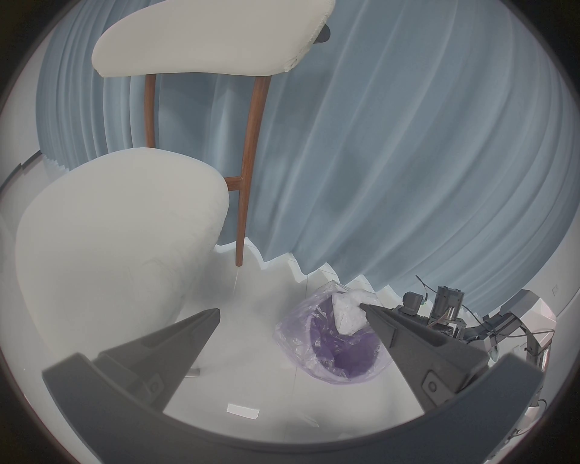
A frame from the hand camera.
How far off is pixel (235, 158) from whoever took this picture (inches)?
15.2in, roughly.
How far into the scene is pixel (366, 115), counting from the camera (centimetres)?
Approximately 30.6cm.
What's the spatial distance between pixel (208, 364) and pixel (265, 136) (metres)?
Best guess: 0.679m.
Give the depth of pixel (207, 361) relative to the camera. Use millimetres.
Depth: 350mm.
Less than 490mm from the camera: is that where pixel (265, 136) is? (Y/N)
Y
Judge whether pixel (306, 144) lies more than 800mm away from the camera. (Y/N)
N
